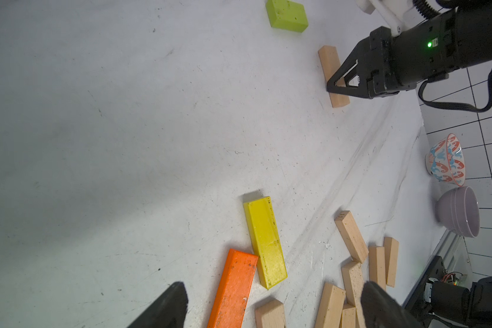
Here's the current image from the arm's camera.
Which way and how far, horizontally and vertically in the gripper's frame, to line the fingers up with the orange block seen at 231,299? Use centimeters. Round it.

The sideways and vertical offset from the gripper's axis to the orange block seen at 231,299 is 4 centimeters to the left and 9 centimeters down.

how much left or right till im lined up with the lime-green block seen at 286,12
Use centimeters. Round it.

2 centimeters to the right or so.

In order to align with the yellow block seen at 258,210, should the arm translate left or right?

The answer is left.

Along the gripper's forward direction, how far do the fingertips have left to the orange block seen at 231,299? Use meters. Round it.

The orange block seen at 231,299: 0.06 meters.

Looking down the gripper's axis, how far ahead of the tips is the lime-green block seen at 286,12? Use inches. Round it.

11 inches in the pointing direction.

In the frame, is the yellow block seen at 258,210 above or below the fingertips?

In the frame, the yellow block seen at 258,210 is above the fingertips.

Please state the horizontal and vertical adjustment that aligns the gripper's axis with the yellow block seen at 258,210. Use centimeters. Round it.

Shift 1 centimeter to the left and 4 centimeters down.

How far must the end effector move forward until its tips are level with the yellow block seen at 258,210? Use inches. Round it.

4 inches from the fingertips.

